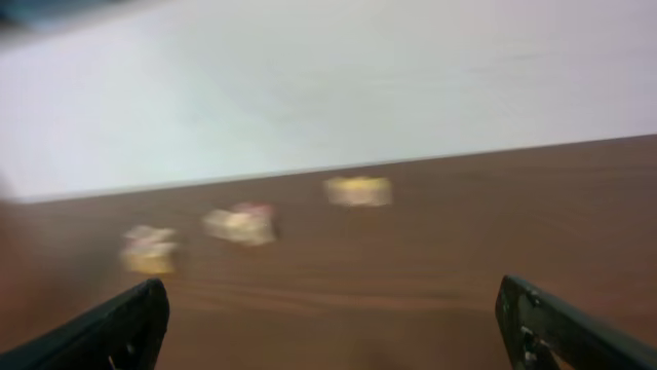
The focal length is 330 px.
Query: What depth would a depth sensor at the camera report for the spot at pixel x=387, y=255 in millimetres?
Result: ~384 millimetres
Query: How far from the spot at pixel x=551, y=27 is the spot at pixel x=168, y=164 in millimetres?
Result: ~724 millimetres
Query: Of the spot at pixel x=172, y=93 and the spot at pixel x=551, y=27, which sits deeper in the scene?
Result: the spot at pixel x=172, y=93
